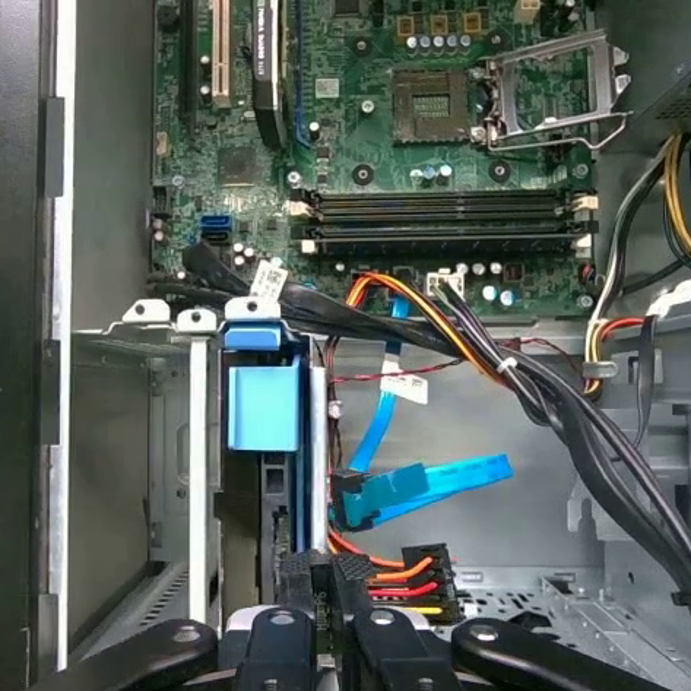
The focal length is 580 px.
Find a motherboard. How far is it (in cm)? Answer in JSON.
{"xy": [322, 149], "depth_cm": 32.4}
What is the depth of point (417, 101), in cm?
32.2
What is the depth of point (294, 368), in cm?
18.2
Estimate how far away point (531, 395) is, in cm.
25.3
